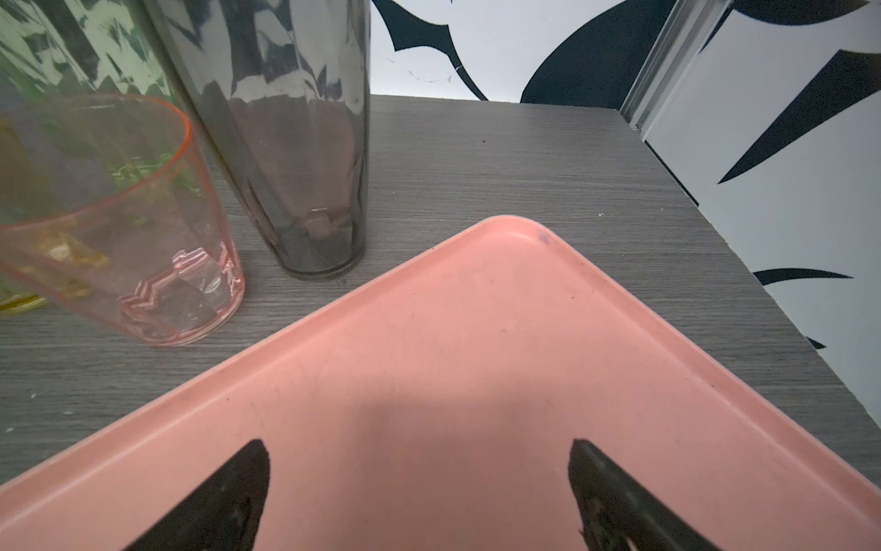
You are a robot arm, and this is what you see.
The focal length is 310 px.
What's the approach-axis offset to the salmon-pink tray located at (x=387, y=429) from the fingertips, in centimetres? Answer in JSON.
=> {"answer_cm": 4.1}
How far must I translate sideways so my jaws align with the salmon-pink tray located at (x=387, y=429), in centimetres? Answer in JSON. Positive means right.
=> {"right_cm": -1.6}
